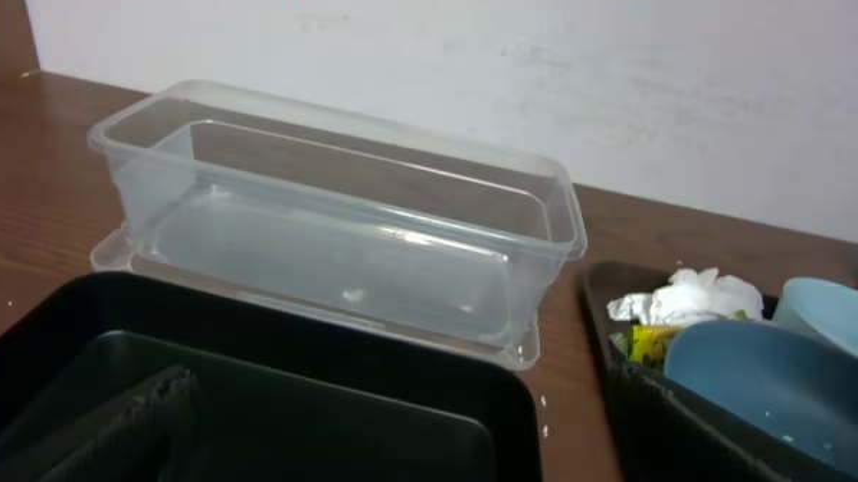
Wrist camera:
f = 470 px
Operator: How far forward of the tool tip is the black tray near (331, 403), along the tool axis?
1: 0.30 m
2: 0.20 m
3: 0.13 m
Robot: 3
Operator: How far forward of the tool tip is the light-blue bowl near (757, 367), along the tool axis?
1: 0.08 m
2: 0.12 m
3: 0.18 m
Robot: 3
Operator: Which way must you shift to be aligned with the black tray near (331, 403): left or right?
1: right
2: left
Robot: 2
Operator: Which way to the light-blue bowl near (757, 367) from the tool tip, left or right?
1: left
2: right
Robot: 2
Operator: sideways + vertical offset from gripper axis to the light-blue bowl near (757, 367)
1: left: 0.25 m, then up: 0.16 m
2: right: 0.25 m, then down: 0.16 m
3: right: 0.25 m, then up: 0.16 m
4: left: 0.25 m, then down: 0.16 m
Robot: 2
